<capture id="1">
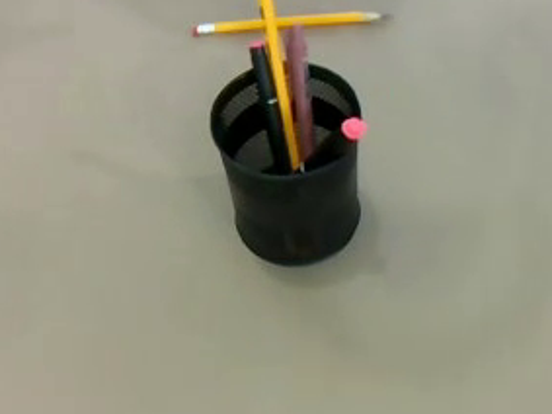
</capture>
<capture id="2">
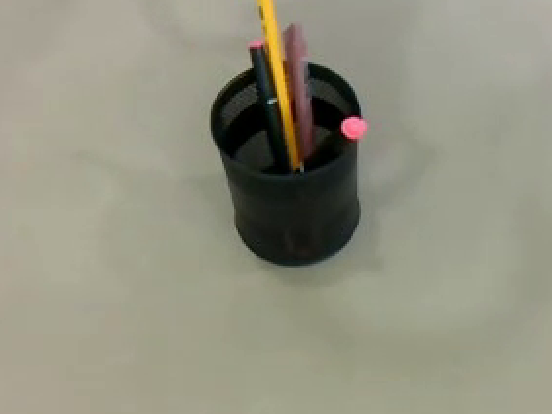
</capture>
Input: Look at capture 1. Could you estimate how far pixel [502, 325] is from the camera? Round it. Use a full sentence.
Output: Relative to the camera, pixel [502, 325] sits at a depth of 41 cm.
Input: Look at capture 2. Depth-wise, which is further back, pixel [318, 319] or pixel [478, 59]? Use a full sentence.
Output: Of pixel [318, 319] and pixel [478, 59], the more distant from the viewpoint is pixel [478, 59].
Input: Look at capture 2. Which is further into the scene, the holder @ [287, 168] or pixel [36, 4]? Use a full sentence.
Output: Measured from the camera, the farther of the holder @ [287, 168] and pixel [36, 4] is pixel [36, 4].
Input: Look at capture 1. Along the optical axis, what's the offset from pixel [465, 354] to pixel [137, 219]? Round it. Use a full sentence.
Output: The difference in camera distance, pixel [137, 219] minus pixel [465, 354], is 7 cm.
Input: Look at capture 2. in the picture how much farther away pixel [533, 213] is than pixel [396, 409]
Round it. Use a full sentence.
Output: Depth-wise, pixel [533, 213] exceeds pixel [396, 409] by 6 cm.
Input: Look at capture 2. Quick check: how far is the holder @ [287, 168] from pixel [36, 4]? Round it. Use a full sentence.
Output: The straight-line distance between the holder @ [287, 168] and pixel [36, 4] is 35 cm.
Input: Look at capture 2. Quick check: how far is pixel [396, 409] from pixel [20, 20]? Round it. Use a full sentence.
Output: Going straight from pixel [396, 409] to pixel [20, 20] covers 47 cm.
